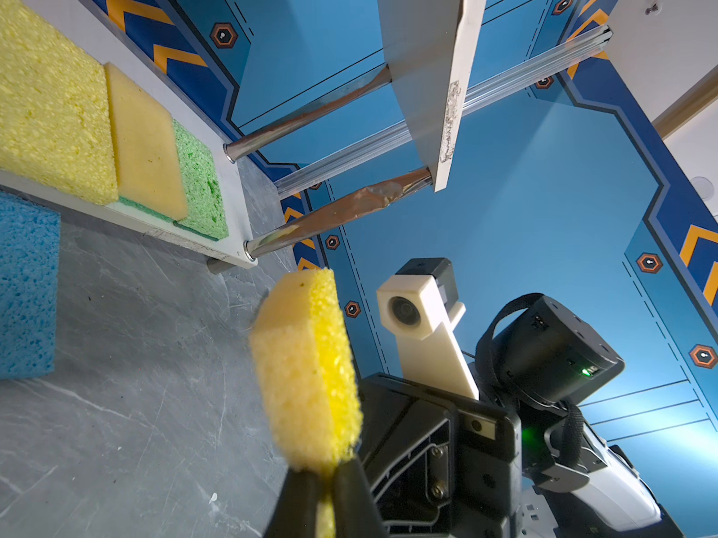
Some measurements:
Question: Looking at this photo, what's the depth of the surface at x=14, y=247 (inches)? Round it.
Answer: 7 in

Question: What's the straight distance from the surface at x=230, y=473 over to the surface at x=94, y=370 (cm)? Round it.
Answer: 20 cm

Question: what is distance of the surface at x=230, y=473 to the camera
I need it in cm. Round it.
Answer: 34 cm

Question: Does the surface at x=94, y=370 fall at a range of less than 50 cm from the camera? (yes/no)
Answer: Yes

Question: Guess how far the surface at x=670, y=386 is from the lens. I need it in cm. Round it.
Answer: 72 cm

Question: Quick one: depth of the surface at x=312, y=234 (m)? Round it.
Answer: 0.42 m

